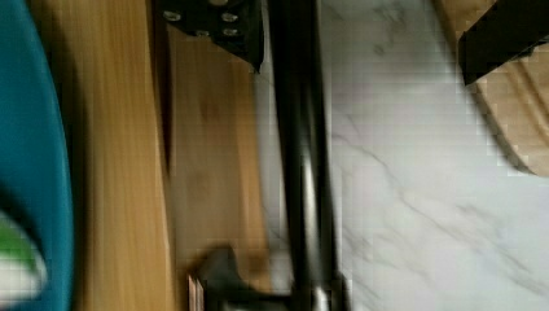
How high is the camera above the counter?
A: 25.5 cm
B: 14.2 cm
A: 25.5 cm
